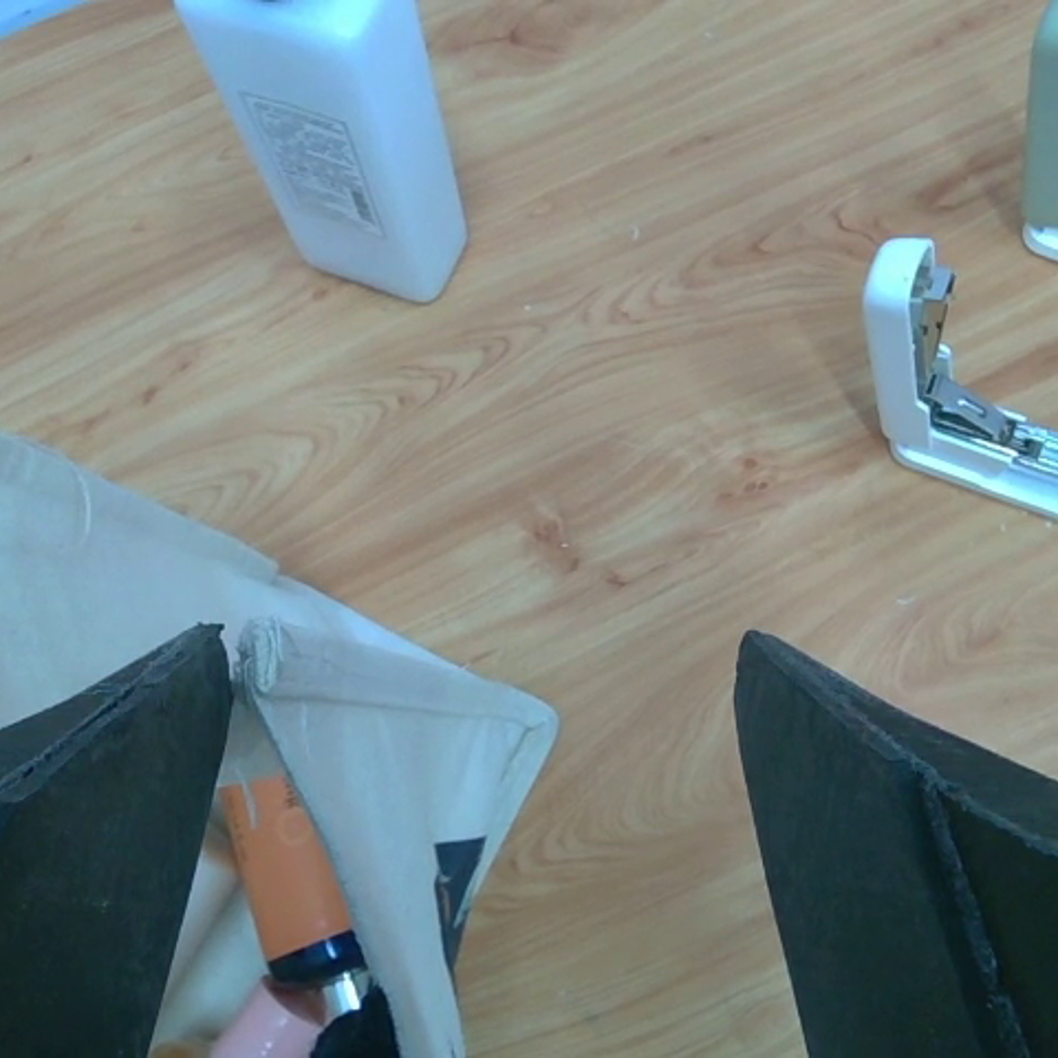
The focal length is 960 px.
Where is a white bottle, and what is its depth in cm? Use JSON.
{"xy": [318, 67], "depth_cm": 32.1}
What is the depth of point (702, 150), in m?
0.467
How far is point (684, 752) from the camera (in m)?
0.377
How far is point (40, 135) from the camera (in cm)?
52.0
